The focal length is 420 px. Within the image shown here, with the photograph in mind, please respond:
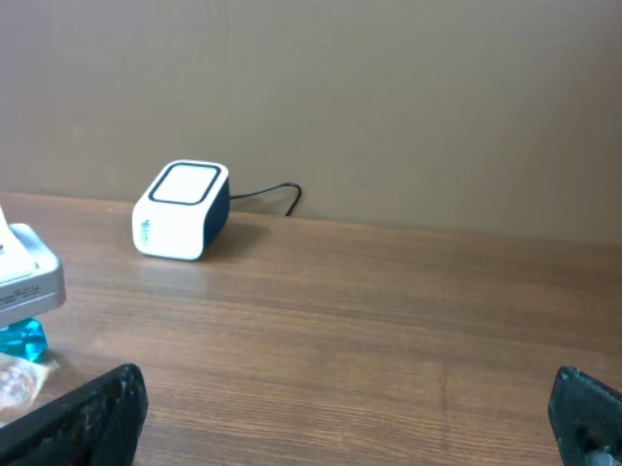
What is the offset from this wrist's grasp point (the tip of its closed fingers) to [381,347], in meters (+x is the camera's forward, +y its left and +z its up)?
(0.295, -0.058, -0.073)

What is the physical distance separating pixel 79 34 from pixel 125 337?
0.445m

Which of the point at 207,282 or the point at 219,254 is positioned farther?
the point at 219,254

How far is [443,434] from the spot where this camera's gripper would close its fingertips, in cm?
25.6

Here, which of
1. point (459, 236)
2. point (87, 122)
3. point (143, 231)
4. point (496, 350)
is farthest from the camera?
point (87, 122)

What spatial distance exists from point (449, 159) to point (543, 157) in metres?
0.133

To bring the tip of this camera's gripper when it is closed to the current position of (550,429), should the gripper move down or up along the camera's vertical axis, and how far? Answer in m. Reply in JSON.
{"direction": "down", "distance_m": 0.117}

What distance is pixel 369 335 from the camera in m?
0.405

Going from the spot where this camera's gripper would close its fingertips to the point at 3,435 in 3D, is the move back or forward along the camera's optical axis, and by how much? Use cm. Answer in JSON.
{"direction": "back", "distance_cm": 2.8}

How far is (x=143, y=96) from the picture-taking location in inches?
24.60

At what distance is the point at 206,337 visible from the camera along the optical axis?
40.0 centimetres

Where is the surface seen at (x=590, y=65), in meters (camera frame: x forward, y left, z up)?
(0.511, -0.363, 0.218)

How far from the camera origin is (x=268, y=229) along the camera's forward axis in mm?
615

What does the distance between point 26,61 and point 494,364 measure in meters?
0.724

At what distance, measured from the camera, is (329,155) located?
0.617 m

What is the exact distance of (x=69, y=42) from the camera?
23.95 inches

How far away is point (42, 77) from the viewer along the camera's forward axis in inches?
25.01

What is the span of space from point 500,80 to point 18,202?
724 millimetres

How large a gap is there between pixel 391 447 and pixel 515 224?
0.442 meters

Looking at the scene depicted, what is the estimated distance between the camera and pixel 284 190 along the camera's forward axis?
25.65 inches

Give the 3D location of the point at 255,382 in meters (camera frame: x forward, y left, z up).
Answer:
(0.350, 0.044, -0.123)

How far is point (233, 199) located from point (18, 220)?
0.292 meters

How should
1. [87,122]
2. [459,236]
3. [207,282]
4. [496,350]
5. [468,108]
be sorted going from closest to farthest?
[496,350]
[207,282]
[468,108]
[459,236]
[87,122]

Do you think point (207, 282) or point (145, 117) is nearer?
point (207, 282)

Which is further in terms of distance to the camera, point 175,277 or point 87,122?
point 87,122

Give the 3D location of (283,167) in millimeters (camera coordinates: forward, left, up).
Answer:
(637, 40, 98)

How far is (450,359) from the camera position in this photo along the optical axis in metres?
0.376
